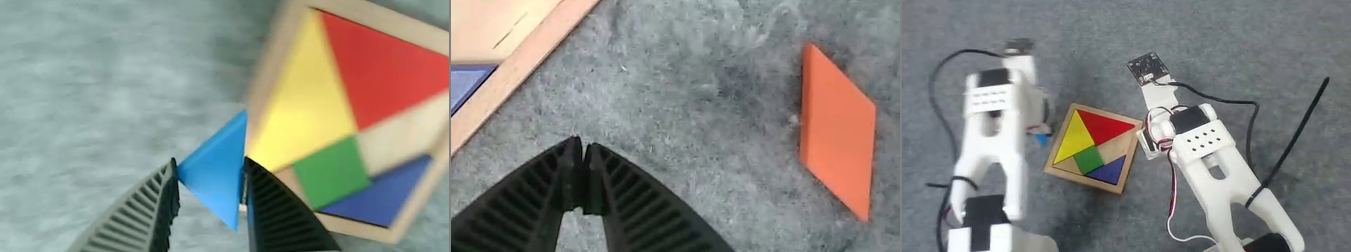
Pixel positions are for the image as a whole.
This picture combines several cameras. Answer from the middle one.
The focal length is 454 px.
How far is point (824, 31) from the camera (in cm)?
17.6
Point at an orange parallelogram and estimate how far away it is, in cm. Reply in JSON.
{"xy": [837, 130], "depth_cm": 17.4}
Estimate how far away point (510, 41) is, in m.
0.174
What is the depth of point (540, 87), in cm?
17.9
